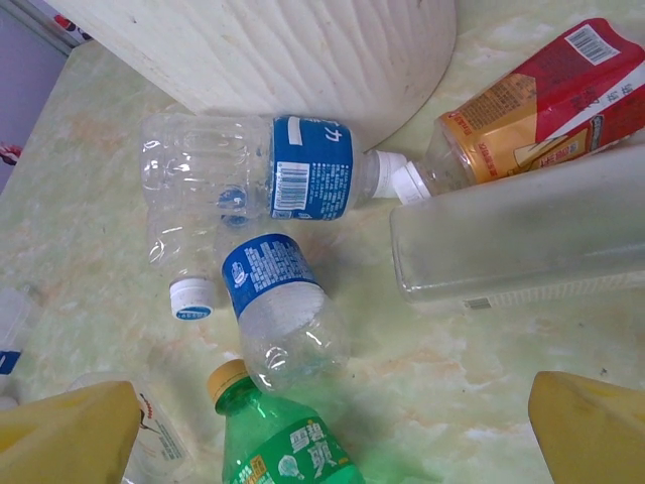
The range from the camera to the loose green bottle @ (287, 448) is 18.9 centimetres.
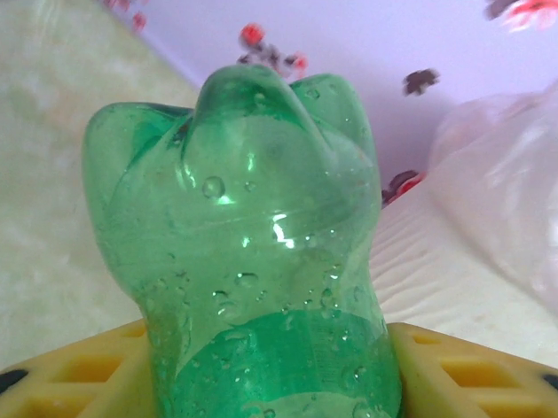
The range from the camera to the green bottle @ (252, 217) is 6.6 centimetres.
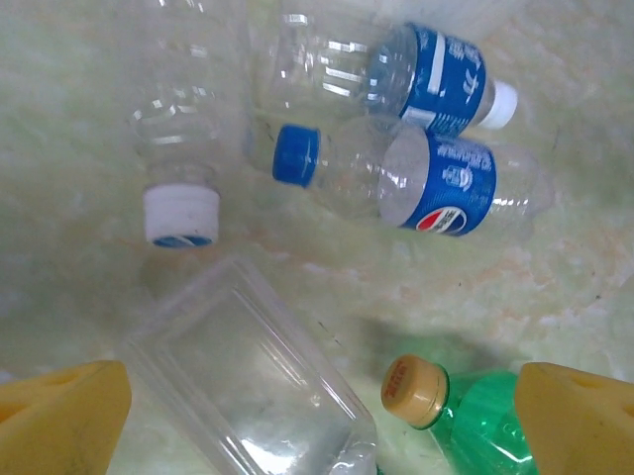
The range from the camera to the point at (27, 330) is 16.5 centimetres.
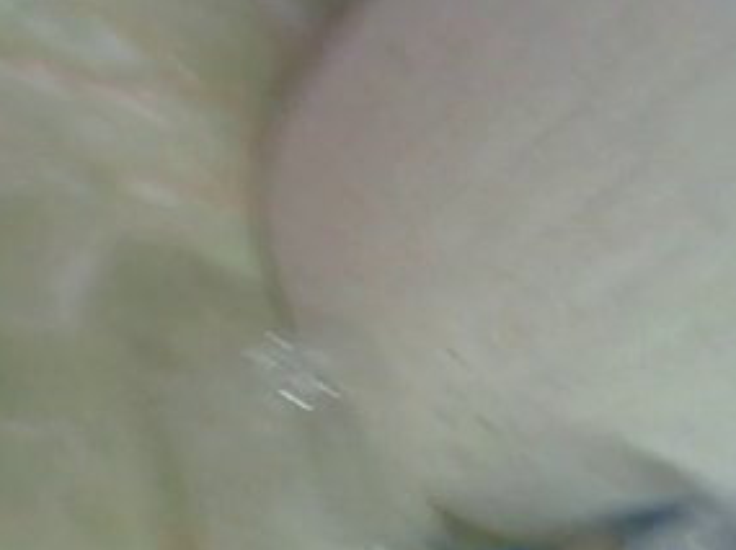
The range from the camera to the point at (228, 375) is 32.2 centimetres.
